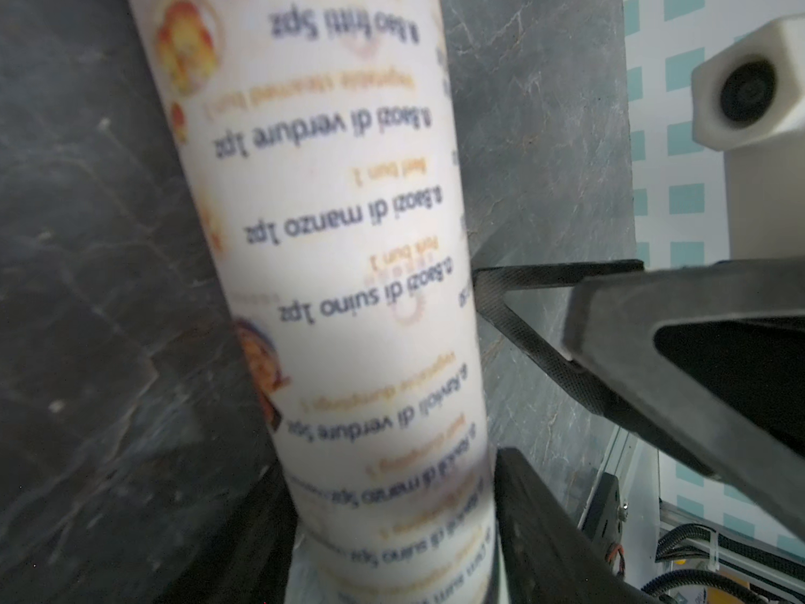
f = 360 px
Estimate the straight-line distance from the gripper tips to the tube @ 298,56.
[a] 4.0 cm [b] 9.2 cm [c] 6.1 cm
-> [b]
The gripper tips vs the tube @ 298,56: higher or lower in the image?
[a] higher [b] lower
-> [b]
